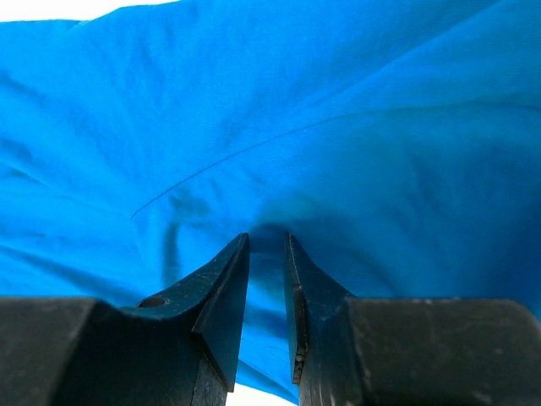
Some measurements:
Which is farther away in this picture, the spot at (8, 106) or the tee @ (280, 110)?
spot at (8, 106)
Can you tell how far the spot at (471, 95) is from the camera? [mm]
102
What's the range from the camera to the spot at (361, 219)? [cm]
13.2
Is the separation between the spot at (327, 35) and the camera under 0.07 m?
no
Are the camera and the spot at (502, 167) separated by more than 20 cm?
no
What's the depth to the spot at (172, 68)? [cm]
13.4
